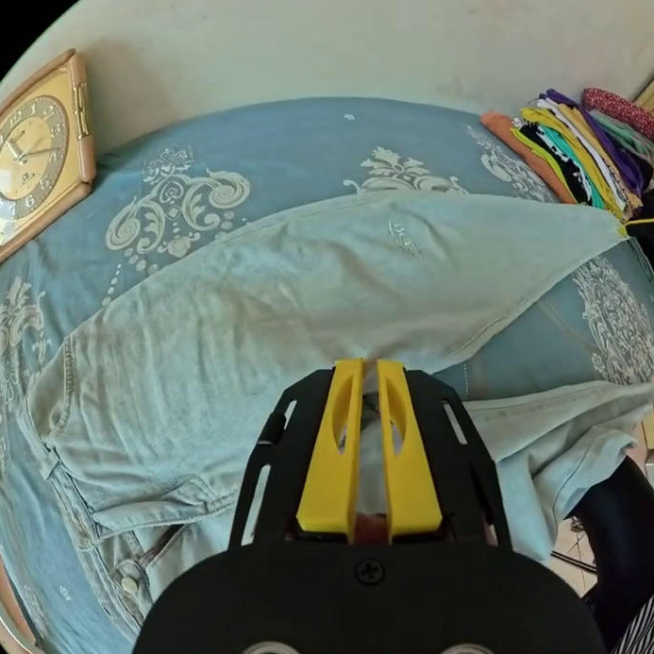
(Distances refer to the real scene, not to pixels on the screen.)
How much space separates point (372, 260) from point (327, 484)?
0.830 feet

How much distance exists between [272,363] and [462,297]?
0.220 metres

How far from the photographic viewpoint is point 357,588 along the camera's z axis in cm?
3.6

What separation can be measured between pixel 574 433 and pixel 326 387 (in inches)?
13.26

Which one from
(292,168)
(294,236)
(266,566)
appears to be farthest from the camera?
(292,168)

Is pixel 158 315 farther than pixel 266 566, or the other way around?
pixel 158 315

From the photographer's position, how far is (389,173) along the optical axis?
1.226 ft

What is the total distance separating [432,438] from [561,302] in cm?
41.2

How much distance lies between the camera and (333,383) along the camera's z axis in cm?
10.5

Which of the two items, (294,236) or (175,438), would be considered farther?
(294,236)

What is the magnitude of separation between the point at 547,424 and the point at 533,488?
0.247ft

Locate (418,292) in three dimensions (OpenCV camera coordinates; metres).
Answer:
(0.098, -0.040, 0.277)

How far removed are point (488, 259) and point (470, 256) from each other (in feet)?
0.097

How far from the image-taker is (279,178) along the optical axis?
1.138ft

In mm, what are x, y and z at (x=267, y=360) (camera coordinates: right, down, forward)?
(-50, 27, 220)

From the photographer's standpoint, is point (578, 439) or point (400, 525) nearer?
point (400, 525)

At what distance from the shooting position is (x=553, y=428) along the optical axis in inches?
8.50

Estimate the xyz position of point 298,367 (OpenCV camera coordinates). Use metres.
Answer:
(-0.024, 0.033, 0.218)

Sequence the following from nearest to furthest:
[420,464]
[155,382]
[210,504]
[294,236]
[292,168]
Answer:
1. [420,464]
2. [210,504]
3. [155,382]
4. [294,236]
5. [292,168]

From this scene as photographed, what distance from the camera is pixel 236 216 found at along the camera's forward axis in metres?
0.315

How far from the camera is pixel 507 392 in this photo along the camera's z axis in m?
0.241

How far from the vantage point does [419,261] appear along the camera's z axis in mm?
291

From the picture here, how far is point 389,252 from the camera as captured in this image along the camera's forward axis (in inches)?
11.43
